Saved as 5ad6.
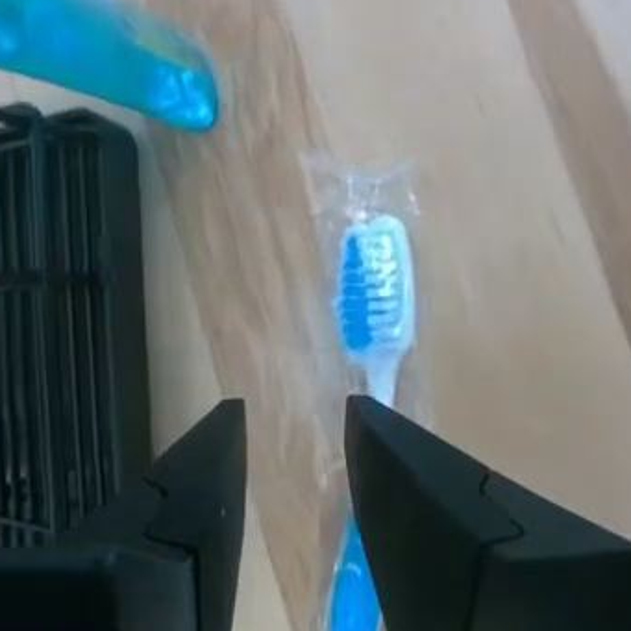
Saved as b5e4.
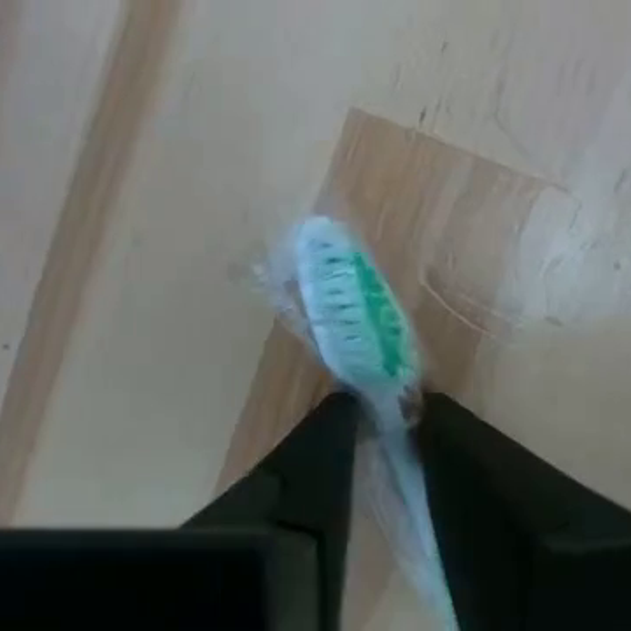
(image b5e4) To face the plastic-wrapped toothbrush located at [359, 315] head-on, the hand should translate 6 mm to the left and 23 mm up.
